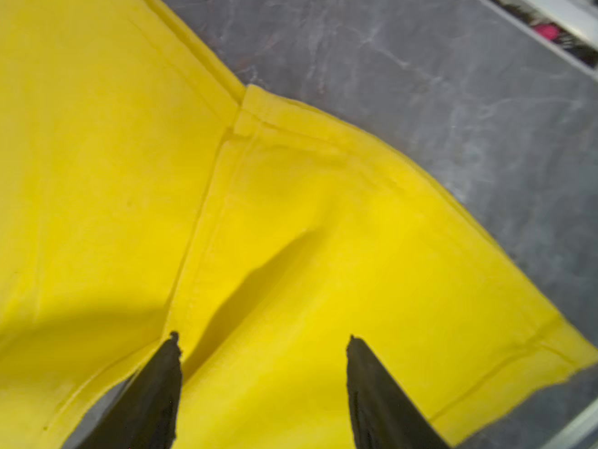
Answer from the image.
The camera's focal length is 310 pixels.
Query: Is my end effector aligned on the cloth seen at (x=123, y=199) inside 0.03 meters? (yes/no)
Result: No.
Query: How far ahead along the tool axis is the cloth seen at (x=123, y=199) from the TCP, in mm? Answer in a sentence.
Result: In the pointing direction, the distance still to close between the jaws and the cloth seen at (x=123, y=199) is 96 millimeters.
